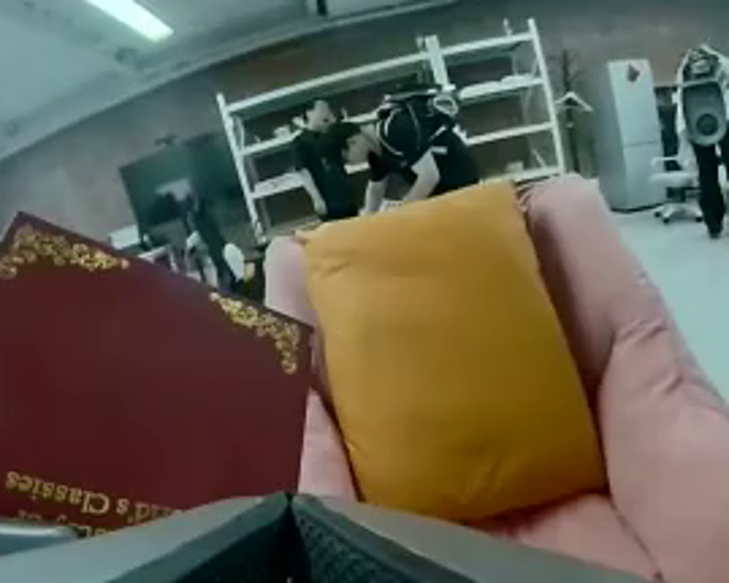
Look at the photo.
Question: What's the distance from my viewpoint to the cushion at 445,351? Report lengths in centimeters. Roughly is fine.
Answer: 57 cm

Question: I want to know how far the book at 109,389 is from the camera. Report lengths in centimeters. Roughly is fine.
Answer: 14 cm

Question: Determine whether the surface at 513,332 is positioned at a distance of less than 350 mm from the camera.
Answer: No

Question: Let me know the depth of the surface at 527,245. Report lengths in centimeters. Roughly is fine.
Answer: 62 cm

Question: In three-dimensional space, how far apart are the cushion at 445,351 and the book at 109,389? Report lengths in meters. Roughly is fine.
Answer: 0.48 m

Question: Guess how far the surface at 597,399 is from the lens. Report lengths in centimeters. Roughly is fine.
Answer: 58 cm

